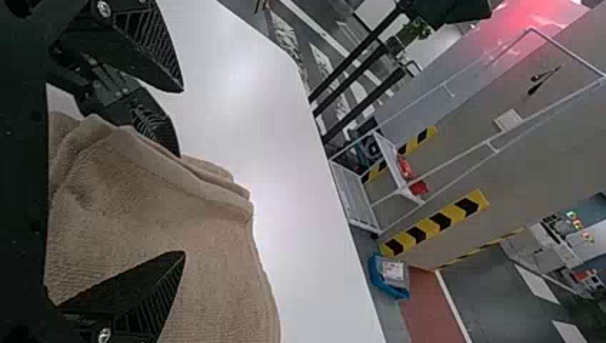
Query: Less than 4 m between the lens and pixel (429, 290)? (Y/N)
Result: Y
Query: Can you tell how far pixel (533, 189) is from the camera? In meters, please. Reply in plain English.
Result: Looking through the camera, pixel (533, 189) is about 1.89 m away.
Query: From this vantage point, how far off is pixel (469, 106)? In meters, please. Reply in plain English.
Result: The depth at pixel (469, 106) is 2.15 m.
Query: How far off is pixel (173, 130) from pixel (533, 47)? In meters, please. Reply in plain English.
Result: The segment joining pixel (533, 47) and pixel (173, 130) has a length of 2.46 m.
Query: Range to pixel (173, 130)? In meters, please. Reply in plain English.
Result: Along the camera's viewing axis, pixel (173, 130) is 0.29 m out.
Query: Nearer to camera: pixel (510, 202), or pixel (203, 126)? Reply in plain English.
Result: The nearer to the camera, of pixel (510, 202) and pixel (203, 126), is pixel (203, 126).
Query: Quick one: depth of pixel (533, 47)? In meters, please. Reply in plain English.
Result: The z-distance from the camera to pixel (533, 47) is 2.00 m.
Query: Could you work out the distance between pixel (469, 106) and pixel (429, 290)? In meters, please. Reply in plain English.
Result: Pixel (429, 290) lies at a distance from pixel (469, 106) of about 1.50 m.
